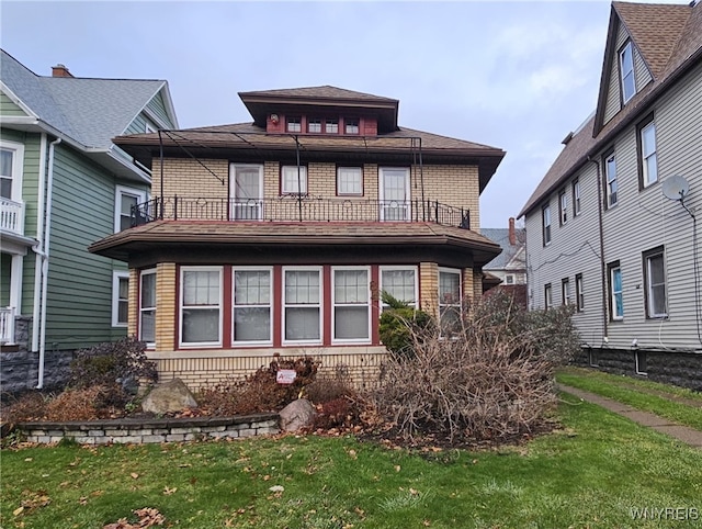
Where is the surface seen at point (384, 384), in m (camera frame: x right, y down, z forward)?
(0.54, 1.92, 7.32)

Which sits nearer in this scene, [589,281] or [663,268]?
[663,268]

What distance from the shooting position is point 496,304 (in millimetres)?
9164

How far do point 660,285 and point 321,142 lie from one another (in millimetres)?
9059

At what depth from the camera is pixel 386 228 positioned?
34.9ft

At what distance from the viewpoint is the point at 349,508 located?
444 centimetres

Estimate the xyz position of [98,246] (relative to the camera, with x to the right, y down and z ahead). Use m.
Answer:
(-5.71, -0.41, 10.34)

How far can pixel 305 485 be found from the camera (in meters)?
5.00

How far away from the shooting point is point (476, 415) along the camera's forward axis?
254 inches

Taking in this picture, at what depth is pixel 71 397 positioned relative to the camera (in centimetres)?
793

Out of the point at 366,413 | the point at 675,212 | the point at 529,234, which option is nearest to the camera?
the point at 366,413

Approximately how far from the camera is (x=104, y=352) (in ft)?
29.1

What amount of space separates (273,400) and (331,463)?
8.76 ft

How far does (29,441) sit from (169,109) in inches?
588

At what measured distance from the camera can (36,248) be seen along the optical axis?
11.7 meters

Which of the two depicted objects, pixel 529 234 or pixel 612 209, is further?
pixel 529 234

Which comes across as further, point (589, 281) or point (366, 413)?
point (589, 281)

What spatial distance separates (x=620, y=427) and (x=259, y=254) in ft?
24.5

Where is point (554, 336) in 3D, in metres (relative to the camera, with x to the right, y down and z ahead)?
(4.87, 1.72, 10.97)

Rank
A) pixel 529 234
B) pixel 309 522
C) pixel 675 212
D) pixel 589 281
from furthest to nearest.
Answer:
pixel 529 234 → pixel 589 281 → pixel 675 212 → pixel 309 522

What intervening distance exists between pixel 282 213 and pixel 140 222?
355 centimetres

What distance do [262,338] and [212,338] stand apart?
3.59 ft

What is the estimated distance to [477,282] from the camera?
13289mm
